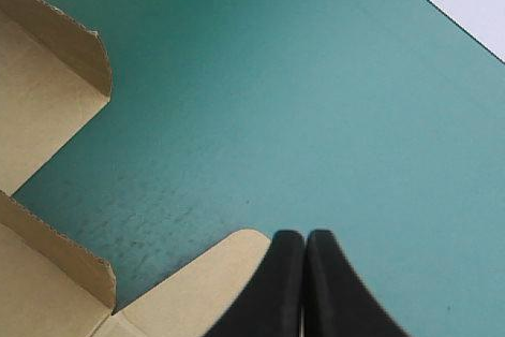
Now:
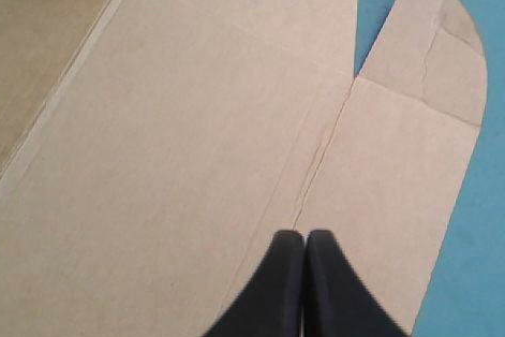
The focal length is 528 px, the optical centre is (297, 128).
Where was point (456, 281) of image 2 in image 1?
out of view
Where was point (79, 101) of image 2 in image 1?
out of view
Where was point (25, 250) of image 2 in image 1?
out of view
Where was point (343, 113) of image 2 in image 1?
out of view
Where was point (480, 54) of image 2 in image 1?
out of view
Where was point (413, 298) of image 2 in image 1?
out of view
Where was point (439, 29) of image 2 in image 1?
out of view
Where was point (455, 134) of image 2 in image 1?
out of view
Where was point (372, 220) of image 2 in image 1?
out of view
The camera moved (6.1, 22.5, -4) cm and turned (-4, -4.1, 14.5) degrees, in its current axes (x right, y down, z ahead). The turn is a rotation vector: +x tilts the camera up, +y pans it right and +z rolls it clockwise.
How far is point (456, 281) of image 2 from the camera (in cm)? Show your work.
Same point in image 1: out of view, so can't triangulate
Depth ≈ 35.7 cm
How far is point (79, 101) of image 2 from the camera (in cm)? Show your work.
Same point in image 1: out of view, so can't triangulate
Depth ≈ 36.0 cm
